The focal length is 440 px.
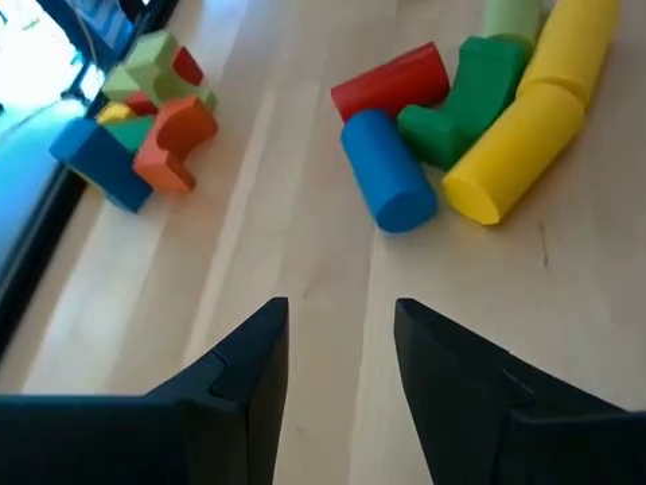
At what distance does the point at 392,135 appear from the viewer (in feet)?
0.713

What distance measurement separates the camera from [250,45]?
355 millimetres

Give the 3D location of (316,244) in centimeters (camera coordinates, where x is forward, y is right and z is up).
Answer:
(22.9, -0.4, -0.1)

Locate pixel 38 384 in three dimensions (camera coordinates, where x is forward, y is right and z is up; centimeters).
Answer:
(24.5, -16.9, -8.5)

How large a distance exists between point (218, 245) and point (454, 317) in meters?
0.136

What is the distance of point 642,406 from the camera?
0.492 ft

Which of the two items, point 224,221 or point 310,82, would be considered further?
point 310,82

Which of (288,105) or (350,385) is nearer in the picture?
(350,385)

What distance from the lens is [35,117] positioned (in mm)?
2469

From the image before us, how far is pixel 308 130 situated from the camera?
0.277 meters

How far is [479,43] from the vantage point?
22.0cm

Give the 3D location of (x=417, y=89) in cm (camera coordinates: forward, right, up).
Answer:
(23.5, 5.0, 8.1)

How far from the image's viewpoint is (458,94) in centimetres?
22.4

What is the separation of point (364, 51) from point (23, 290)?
11.22 inches

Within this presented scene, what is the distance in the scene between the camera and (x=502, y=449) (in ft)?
0.202

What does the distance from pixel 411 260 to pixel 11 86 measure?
358.4 centimetres

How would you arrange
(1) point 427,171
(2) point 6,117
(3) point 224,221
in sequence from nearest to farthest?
(1) point 427,171 < (3) point 224,221 < (2) point 6,117

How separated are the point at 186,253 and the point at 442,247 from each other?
5.79 inches

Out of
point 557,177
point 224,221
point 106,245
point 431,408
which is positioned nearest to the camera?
point 431,408

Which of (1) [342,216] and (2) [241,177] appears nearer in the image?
(1) [342,216]

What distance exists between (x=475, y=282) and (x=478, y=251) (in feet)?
0.050

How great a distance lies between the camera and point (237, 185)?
0.897ft

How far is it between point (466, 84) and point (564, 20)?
0.162 feet
